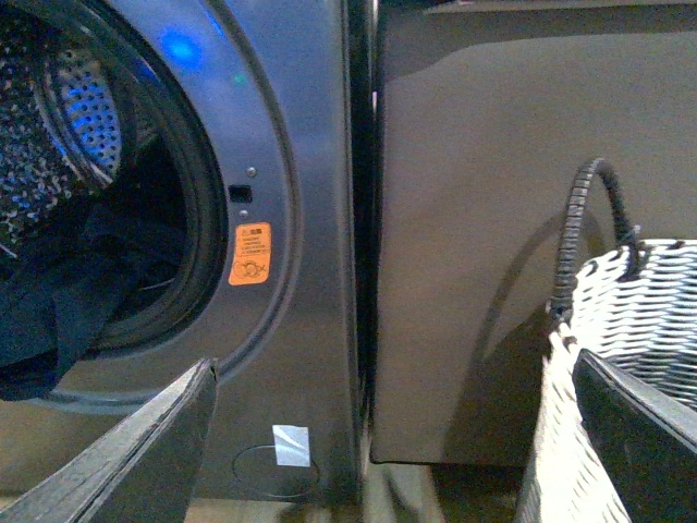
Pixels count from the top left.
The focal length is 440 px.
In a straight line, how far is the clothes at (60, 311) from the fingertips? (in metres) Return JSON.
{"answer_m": 0.406}
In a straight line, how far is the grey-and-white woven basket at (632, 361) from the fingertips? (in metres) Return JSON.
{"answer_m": 0.396}
